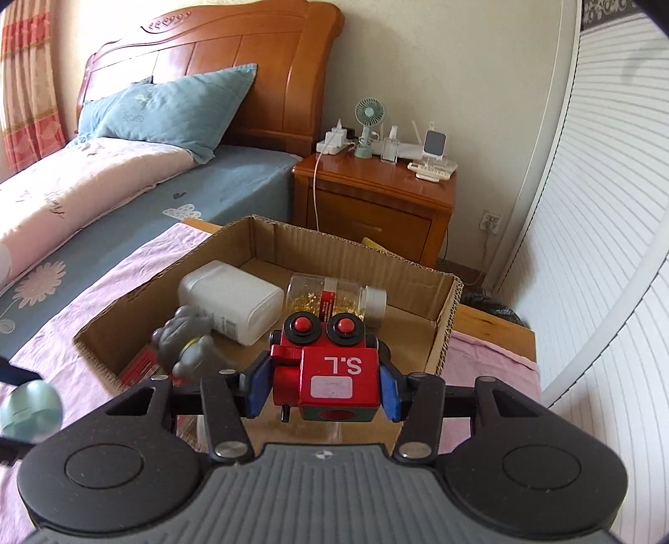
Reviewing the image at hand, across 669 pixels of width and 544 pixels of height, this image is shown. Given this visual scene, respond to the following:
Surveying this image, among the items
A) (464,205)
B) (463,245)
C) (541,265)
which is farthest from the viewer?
(463,245)

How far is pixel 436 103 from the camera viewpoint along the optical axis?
0.926 m

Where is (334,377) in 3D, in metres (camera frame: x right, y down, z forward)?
(0.004, 0.036, 0.120)

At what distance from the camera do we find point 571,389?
412 millimetres

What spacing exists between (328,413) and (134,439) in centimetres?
8.1

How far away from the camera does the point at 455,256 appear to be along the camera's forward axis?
4.140 feet

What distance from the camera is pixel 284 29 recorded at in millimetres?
819

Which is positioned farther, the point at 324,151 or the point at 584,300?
the point at 324,151

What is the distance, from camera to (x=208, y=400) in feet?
0.247

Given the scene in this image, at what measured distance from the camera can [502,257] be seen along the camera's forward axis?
114.7 cm

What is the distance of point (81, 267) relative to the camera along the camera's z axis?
1.588 ft

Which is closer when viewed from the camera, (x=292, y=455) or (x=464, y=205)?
(x=292, y=455)

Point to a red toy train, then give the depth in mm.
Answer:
[328,368], 122 mm

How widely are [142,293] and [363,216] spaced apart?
72.5cm

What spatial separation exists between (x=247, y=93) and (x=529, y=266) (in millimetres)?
1173

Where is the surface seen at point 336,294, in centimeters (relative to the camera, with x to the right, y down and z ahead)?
(1.0, 0.6, 28.3)

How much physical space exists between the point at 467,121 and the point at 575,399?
37.80 inches

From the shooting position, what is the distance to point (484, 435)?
5.7 cm
